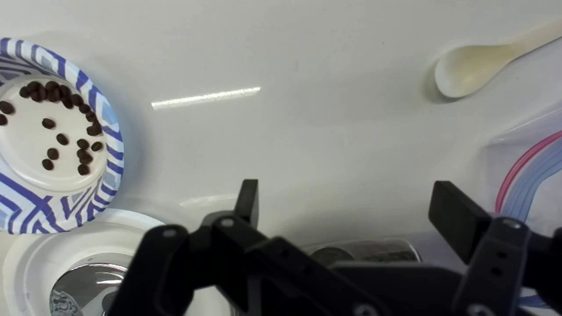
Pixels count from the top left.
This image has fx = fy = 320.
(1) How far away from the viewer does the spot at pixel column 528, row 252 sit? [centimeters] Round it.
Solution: 11 centimeters
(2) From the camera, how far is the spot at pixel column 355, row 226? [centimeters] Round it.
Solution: 29 centimeters
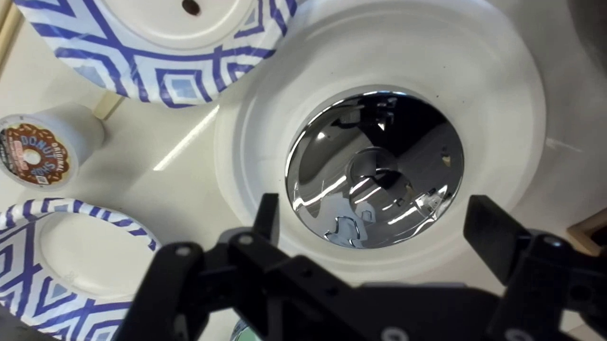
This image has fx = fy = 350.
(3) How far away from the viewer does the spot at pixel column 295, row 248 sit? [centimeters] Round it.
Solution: 28 centimeters
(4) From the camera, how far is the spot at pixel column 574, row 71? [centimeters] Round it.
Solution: 23 centimeters
